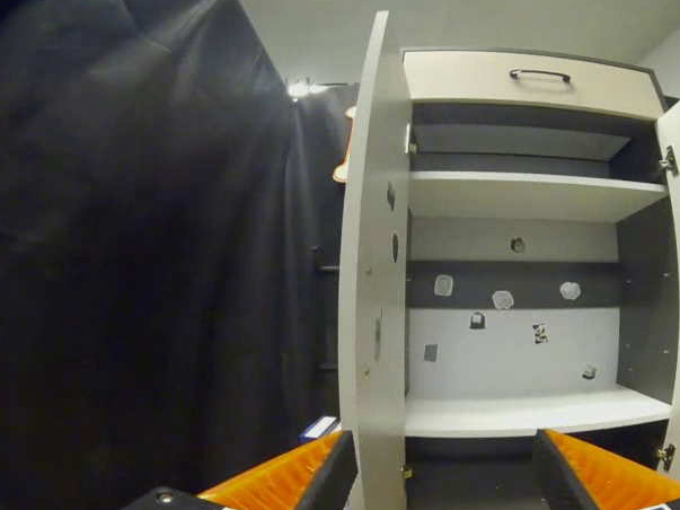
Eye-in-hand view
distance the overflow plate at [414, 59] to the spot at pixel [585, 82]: Not in view
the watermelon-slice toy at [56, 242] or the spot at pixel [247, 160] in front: Watermelon-slice toy not found
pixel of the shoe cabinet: [533, 80]
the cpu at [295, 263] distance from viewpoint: Not found
